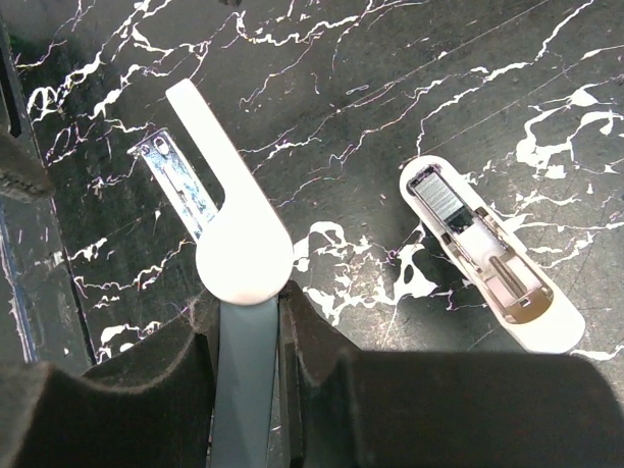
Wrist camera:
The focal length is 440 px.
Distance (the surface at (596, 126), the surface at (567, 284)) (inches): 3
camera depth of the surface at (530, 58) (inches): 8
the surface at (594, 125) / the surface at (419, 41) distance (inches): 4
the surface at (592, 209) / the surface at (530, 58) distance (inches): 3
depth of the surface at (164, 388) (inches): 3
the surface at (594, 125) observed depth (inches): 8
